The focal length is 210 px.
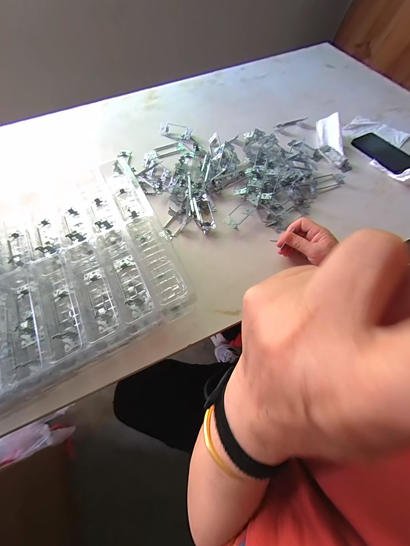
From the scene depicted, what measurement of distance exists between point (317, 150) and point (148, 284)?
580 millimetres

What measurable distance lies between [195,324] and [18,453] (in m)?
1.05

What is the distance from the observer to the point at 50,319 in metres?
0.32

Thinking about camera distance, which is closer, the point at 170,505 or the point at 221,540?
the point at 221,540

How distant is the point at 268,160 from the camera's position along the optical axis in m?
0.56

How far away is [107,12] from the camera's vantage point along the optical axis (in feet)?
2.69

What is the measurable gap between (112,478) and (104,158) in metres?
1.43

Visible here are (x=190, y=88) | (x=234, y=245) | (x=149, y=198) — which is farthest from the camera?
(x=190, y=88)

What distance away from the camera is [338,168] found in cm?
54.5

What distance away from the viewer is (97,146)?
0.68 m

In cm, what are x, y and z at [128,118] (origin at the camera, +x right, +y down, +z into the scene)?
(-25.2, -51.1, 68.1)

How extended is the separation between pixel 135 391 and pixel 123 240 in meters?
0.43

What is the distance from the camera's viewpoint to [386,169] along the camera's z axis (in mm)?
532

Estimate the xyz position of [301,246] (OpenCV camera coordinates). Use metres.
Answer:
(0.186, -0.050, 0.397)

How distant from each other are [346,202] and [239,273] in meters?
0.34

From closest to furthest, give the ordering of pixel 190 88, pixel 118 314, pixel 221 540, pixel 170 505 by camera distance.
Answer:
pixel 221 540 < pixel 118 314 < pixel 190 88 < pixel 170 505

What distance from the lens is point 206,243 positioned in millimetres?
478

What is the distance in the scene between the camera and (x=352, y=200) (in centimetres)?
51.2

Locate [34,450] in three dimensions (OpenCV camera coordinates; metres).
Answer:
(-0.667, 0.697, 0.806)

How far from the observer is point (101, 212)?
0.40 metres

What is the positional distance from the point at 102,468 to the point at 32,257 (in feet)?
3.94

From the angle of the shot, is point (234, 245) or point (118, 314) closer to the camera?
point (118, 314)

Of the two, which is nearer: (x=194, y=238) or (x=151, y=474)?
(x=194, y=238)
